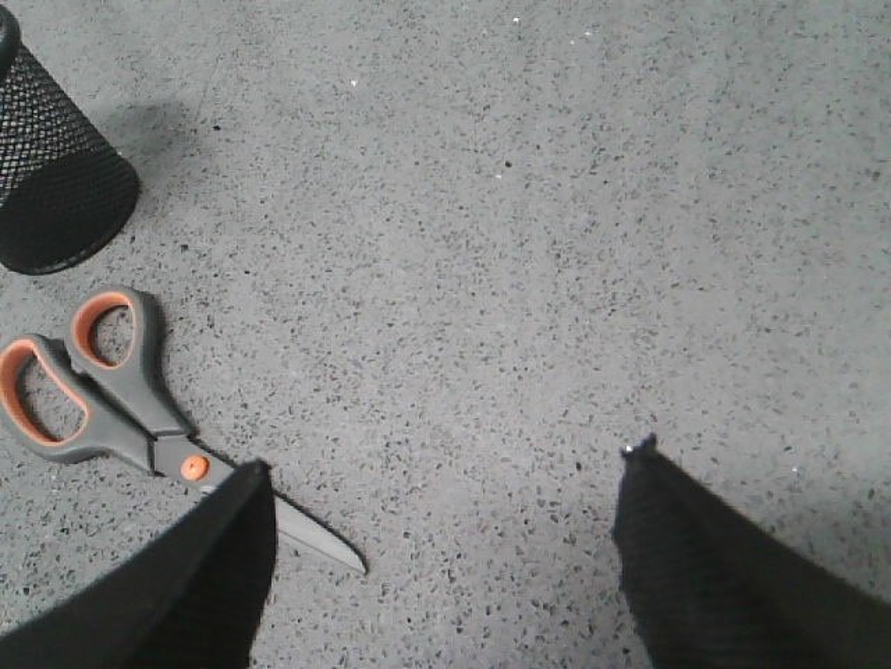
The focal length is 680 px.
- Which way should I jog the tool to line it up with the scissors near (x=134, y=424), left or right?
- Left
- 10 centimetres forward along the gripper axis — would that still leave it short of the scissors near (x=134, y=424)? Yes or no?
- Yes
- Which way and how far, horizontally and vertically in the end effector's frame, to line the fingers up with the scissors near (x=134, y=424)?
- Left: 13.1 centimetres; down: 7.1 centimetres
